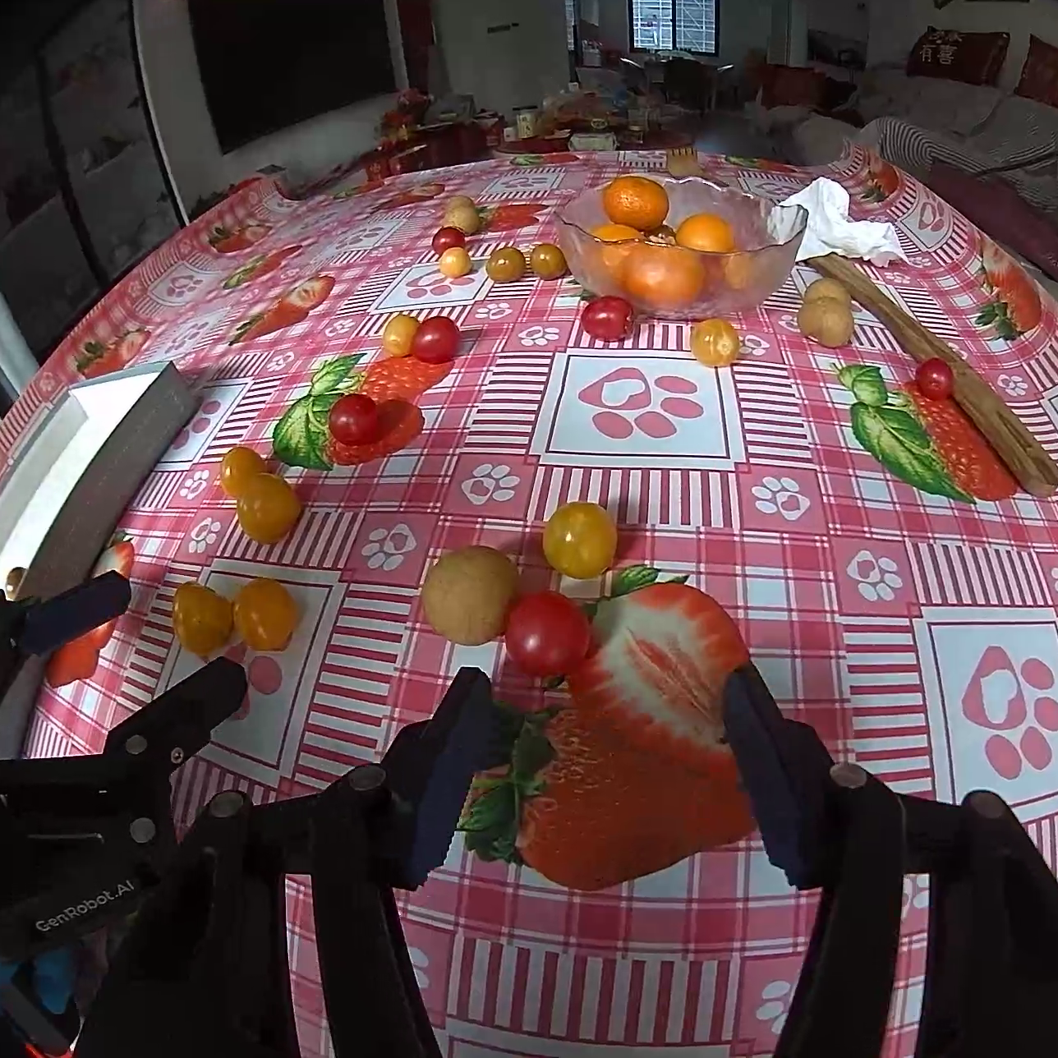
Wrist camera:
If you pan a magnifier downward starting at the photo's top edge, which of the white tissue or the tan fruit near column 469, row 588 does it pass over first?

the white tissue

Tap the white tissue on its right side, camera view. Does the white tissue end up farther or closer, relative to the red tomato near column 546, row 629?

closer

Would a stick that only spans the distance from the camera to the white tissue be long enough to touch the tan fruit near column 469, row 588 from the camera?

yes

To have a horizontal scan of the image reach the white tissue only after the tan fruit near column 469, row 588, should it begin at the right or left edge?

left

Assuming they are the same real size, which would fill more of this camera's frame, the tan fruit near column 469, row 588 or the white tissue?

the tan fruit

